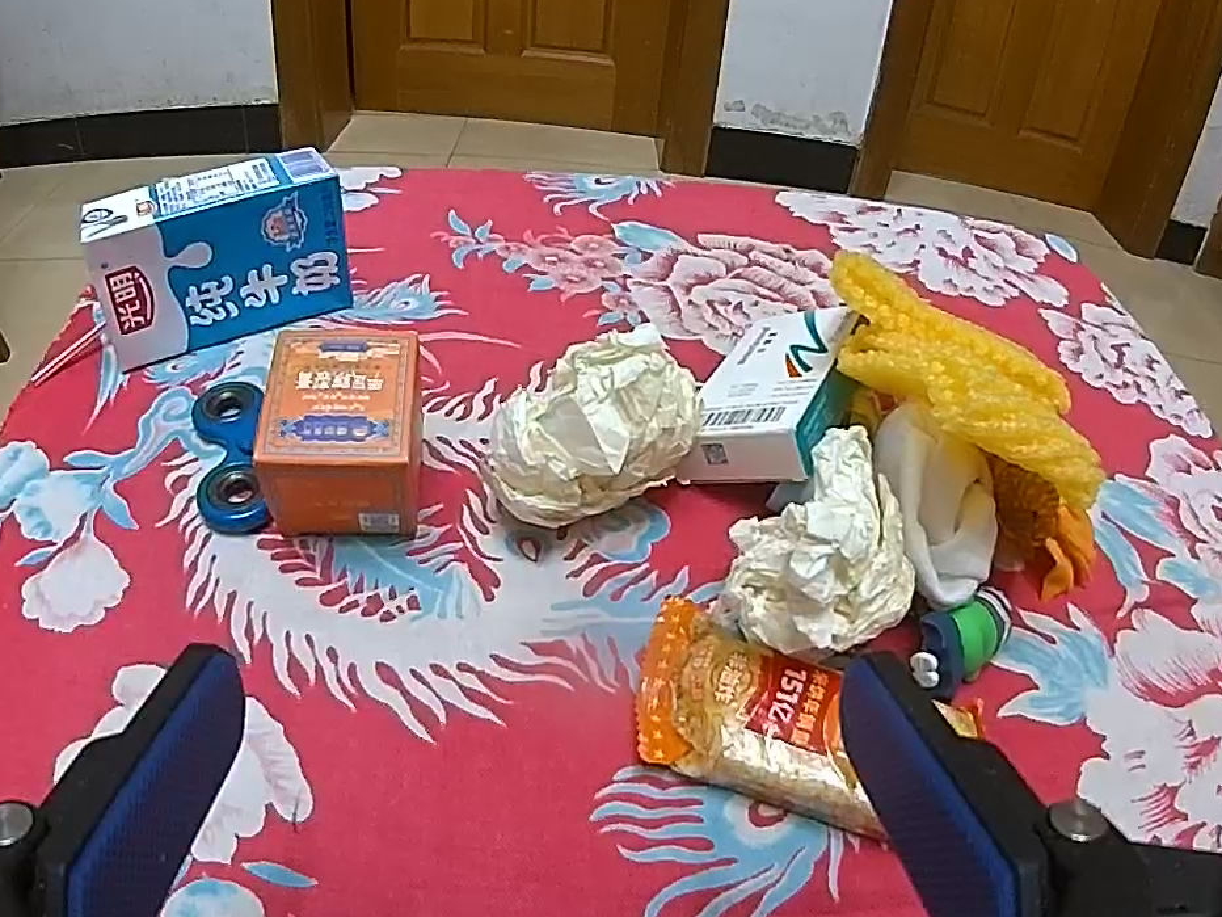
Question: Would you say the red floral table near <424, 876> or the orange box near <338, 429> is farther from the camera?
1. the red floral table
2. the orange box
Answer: 2

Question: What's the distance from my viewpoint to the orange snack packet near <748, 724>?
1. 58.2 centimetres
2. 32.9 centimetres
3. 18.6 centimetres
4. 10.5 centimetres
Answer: 3

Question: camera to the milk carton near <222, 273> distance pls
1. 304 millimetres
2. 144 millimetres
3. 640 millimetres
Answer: 1

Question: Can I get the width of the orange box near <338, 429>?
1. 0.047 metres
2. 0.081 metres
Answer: 1

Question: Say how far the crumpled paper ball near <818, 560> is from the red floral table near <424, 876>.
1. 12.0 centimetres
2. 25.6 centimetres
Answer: 1

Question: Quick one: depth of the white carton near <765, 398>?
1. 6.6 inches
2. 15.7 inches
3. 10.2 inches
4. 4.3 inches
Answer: 3

